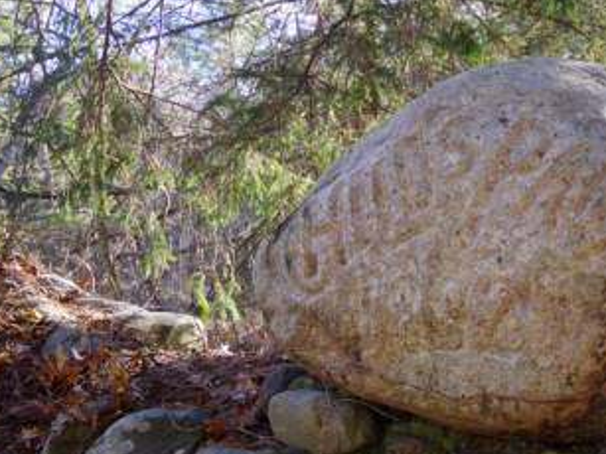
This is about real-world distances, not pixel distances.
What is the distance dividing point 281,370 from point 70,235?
446 centimetres

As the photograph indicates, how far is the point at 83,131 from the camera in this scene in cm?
475

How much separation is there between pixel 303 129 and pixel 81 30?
125 centimetres

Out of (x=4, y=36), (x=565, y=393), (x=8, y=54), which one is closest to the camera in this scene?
(x=565, y=393)

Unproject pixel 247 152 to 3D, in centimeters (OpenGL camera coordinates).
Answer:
(-30, 40, -538)

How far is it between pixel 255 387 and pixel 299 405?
0.49 m

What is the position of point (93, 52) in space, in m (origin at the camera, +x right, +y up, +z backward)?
(-0.97, 0.82, -4.73)

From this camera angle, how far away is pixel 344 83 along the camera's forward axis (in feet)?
16.9

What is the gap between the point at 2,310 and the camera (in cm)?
405

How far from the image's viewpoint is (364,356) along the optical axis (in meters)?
2.30

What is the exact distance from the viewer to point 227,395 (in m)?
3.06

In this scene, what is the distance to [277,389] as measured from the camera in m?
2.84

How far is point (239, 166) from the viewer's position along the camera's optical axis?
537 centimetres

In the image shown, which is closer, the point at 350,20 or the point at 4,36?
the point at 350,20

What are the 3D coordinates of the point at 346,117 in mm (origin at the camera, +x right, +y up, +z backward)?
(237, 588, -5213)

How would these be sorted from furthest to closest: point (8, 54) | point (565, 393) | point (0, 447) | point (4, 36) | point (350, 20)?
point (4, 36) → point (8, 54) → point (350, 20) → point (0, 447) → point (565, 393)

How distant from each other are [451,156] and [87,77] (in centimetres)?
309

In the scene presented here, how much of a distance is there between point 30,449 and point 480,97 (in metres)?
2.01

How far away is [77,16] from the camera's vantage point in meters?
4.53

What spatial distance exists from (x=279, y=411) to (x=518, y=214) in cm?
96

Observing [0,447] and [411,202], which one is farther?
[0,447]

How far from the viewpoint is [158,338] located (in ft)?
12.5

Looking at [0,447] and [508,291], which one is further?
[0,447]
